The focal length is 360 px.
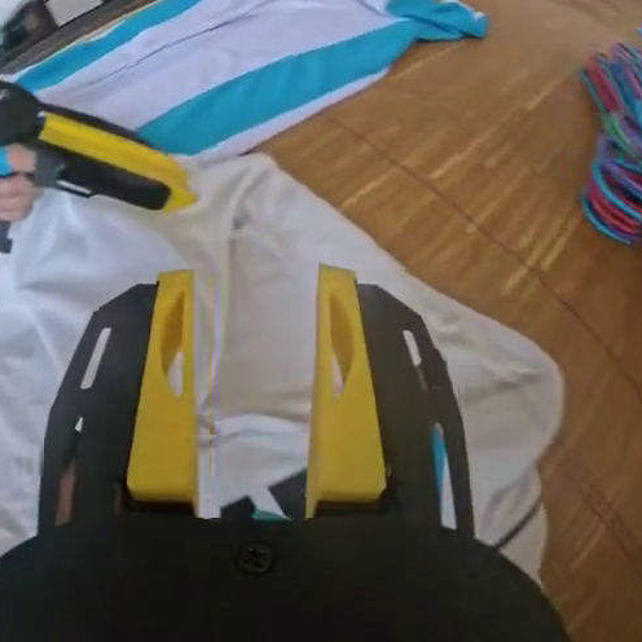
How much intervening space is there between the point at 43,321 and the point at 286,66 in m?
0.517

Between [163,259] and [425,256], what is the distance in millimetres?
268

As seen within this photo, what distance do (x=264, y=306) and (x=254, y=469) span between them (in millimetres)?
135

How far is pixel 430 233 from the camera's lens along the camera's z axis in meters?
0.372

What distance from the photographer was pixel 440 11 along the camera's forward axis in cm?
50.9

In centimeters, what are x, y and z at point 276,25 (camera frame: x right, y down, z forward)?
(-6.5, -57.0, 55.0)

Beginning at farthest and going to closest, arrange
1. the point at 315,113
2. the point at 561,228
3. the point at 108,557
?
the point at 315,113
the point at 561,228
the point at 108,557

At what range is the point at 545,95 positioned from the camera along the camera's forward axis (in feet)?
1.583

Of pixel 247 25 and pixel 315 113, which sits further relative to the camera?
pixel 247 25

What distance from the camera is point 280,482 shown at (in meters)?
0.269

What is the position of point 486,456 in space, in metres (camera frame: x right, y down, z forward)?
(0.127, 0.103, 0.257)

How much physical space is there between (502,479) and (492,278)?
192mm

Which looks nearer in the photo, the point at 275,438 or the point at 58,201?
the point at 275,438

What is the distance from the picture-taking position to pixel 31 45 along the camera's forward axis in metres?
1.938

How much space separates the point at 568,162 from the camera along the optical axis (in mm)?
422

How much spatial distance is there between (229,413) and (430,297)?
207 millimetres

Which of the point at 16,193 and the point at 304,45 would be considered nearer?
the point at 16,193

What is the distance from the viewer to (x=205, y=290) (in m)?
0.317

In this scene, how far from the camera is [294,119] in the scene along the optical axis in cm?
43.4

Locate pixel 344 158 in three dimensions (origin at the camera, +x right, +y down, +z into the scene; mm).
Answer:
(34, -194, 409)

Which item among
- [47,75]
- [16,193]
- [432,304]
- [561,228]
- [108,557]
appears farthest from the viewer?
[47,75]

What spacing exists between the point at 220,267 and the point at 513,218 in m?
0.331

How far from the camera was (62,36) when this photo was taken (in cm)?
206.0
